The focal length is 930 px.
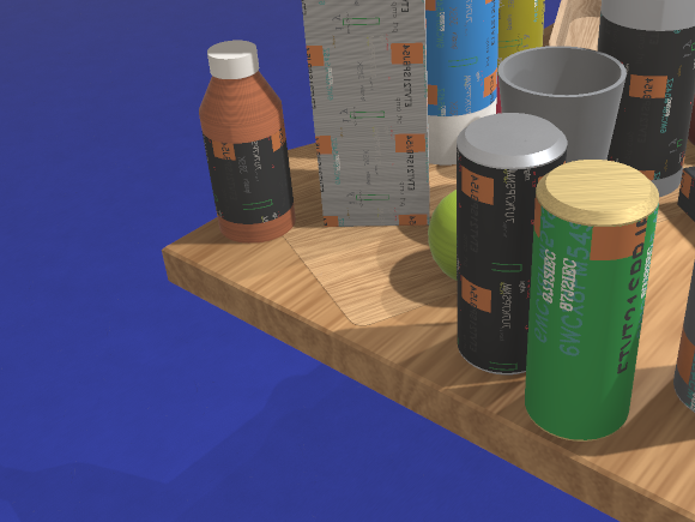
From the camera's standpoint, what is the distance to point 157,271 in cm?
180.1

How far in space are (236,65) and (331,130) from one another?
7.1cm

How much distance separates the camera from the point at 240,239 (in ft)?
2.04

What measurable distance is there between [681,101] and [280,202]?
0.27m

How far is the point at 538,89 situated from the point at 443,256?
146 millimetres

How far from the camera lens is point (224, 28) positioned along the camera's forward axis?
2864 mm

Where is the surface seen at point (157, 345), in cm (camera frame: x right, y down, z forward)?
(-32.6, 14.4, 161.7)

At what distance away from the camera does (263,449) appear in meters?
1.39

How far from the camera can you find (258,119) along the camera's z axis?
0.57m

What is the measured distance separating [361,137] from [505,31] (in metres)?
0.18

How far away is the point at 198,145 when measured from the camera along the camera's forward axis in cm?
222.6

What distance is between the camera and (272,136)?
58.7 cm

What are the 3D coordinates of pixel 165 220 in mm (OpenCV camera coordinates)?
(-377, -85, 1956)

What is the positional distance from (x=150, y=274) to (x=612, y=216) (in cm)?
150.0

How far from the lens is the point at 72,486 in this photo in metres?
1.36

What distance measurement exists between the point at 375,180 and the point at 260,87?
3.75 inches

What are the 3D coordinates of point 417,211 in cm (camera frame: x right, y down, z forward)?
(4.7, -3.3, 61.9)

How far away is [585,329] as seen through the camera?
0.41m
